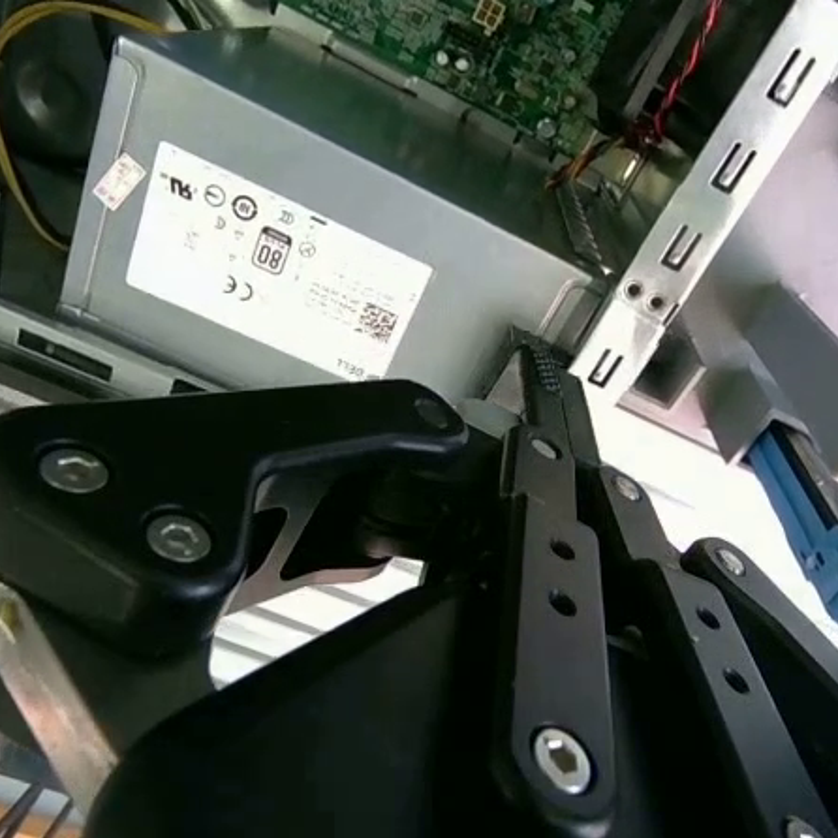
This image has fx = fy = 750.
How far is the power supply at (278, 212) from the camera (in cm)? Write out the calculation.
Actual size ~ 13.7 cm
Edges: (91, 172), (592, 281)
Apparent size = sqrt((592 - 91)**2 + (281 - 172)**2) = 513 px
Distance = focal length * actual size / apparent size = 750 * 13.7 / 513 = 20.0 cm
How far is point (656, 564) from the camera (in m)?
0.102
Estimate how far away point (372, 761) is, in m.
0.065
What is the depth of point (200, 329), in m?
0.216
